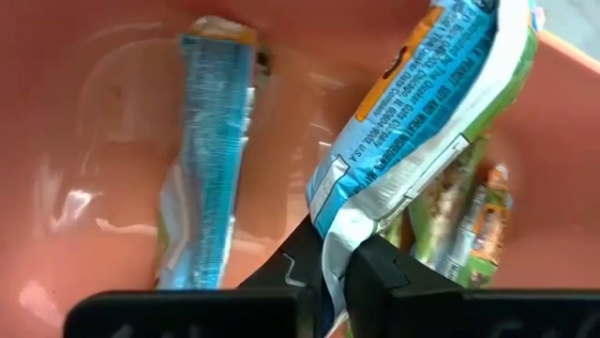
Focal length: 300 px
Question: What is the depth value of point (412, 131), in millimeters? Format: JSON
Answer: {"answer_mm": 72}

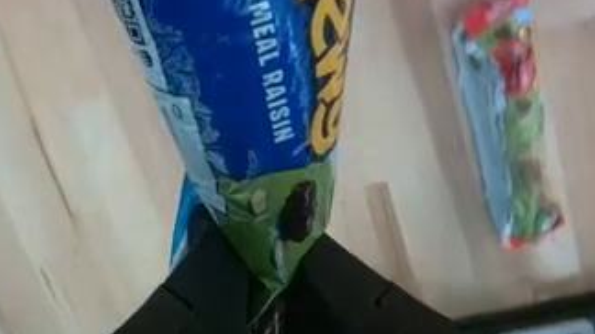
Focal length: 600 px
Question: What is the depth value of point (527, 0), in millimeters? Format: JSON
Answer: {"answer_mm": 296}

